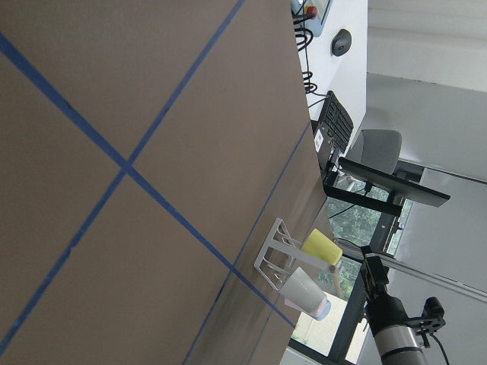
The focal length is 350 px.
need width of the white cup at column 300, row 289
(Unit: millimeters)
84
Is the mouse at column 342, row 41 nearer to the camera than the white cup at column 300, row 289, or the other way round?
white cup
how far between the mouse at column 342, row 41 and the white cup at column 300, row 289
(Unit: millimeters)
784
